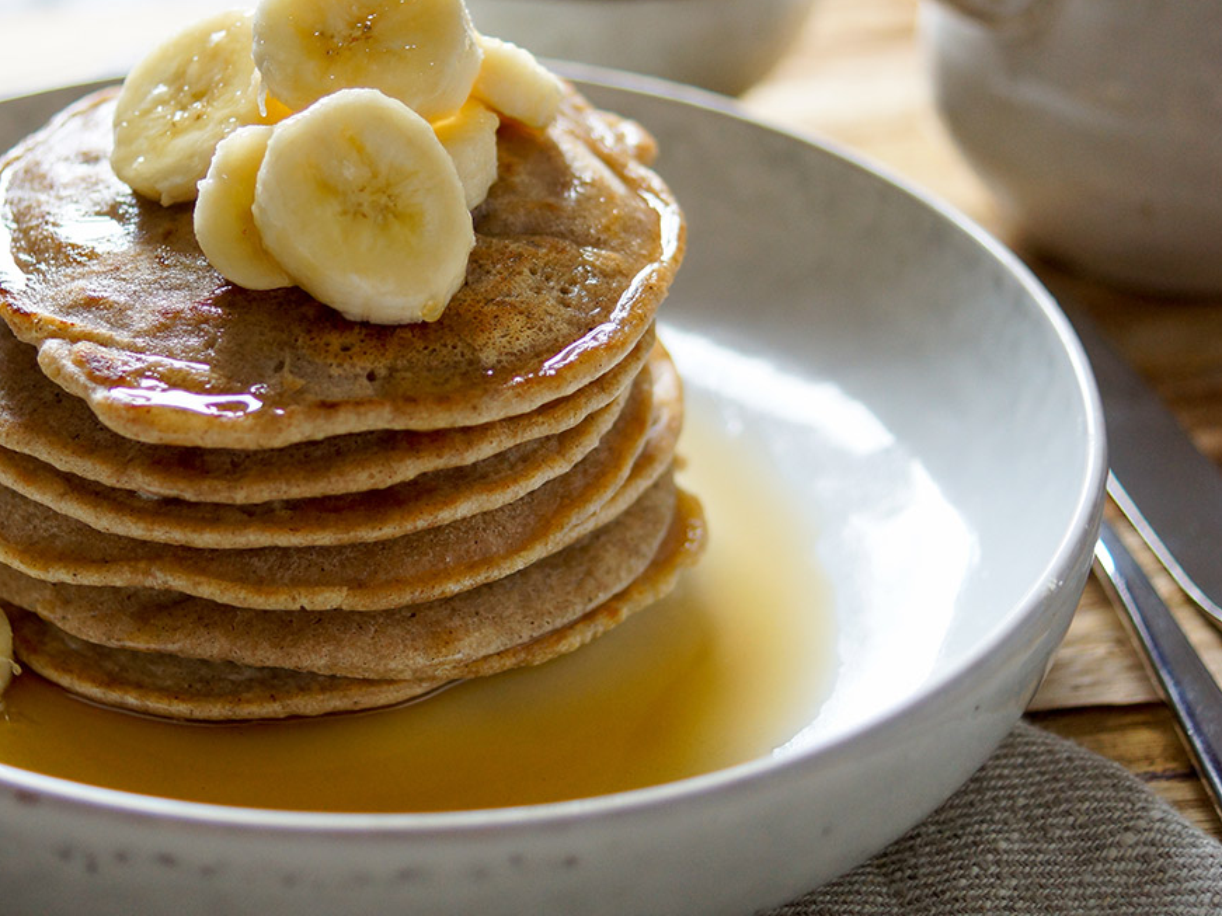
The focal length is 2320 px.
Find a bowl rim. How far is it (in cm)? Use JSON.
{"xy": [263, 817], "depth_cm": 29.1}
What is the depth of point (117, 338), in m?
0.342
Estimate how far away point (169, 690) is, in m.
0.356
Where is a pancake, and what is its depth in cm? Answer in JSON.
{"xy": [307, 563], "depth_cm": 34.9}
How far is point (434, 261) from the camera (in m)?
0.339
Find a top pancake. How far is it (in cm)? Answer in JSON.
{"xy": [300, 348], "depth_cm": 34.1}
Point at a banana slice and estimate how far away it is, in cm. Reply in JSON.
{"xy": [364, 208], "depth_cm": 33.6}
